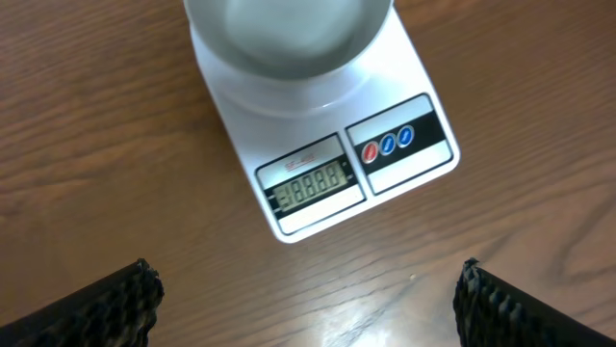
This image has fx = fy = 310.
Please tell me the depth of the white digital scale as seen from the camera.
Roughly 0.230 meters

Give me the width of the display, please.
Roughly 0.018 meters

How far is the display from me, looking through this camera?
Roughly 0.230 meters

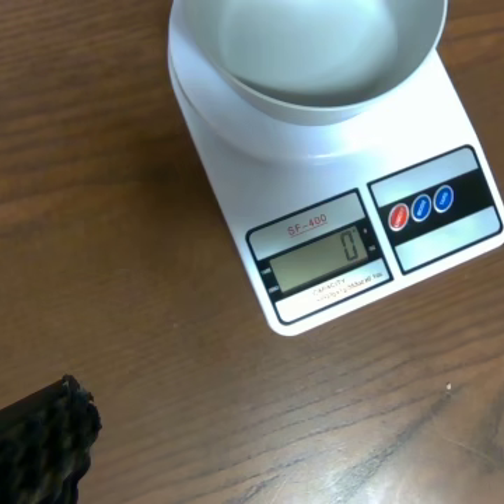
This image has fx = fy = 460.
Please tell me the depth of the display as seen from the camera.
Roughly 0.250 meters

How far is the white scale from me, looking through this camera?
Roughly 0.253 meters

